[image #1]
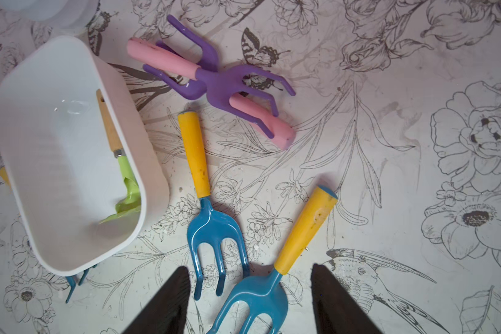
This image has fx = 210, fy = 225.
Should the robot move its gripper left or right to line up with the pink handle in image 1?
Left
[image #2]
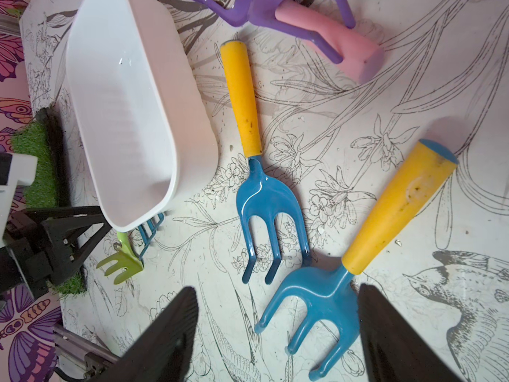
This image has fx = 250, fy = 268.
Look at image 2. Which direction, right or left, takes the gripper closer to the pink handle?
Right
